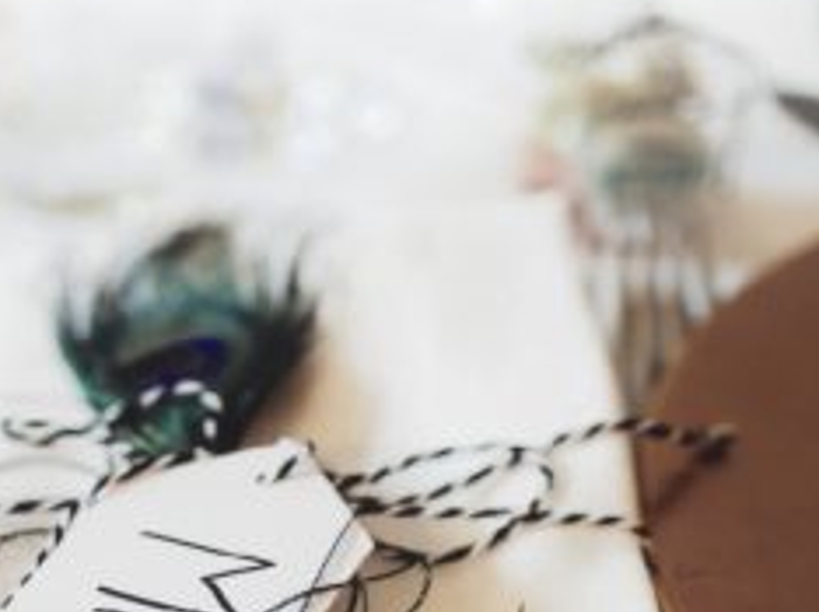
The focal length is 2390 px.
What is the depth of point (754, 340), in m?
0.426
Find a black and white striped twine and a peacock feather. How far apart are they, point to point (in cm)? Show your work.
Black and white striped twine: pixel (344, 480), depth ≈ 39.0 cm
Peacock feather: pixel (187, 340), depth ≈ 41.7 cm
Difference in the image plane ≈ 3.7 cm
Depth difference = 41.7 - 39.0 = 2.7 cm
Straight-line distance = sqrt(difference in the image plane^2 + depth difference^2) = sqrt(3.7^2 + 2.7^2) = 4.6 cm
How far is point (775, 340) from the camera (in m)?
0.427
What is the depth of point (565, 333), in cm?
42.6
